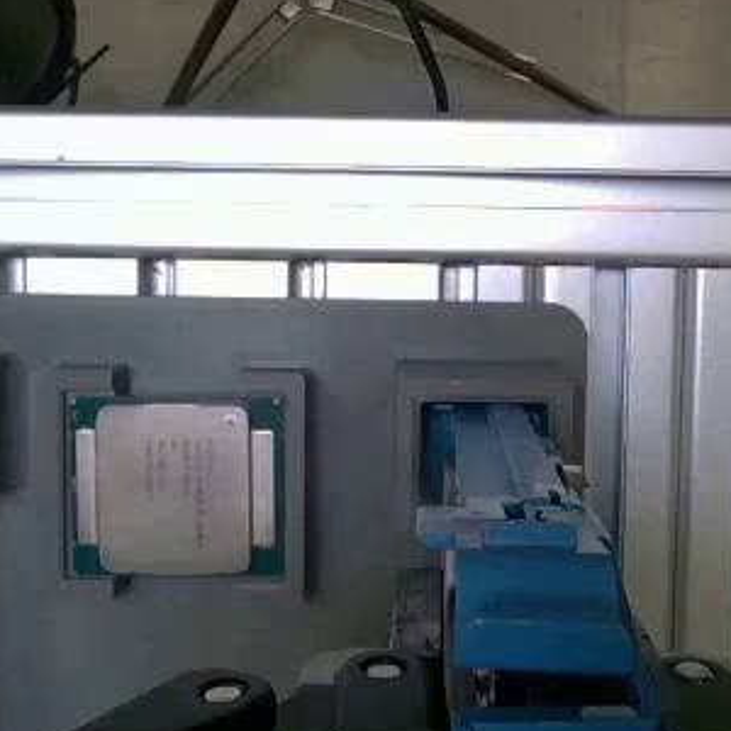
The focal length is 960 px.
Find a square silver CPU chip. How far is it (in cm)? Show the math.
Pixel: (174, 505)
Endpoints: (174, 403), (174, 573)
Size in pixels = 573 − 403 = 170 px
Physical size ≈ 4.2 cm
Depth = focal length × physical size / size in pixels = 960 × 4.2 / 170 = 23.7 cm
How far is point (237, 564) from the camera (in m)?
0.234
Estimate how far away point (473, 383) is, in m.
0.231
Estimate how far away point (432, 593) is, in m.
0.131
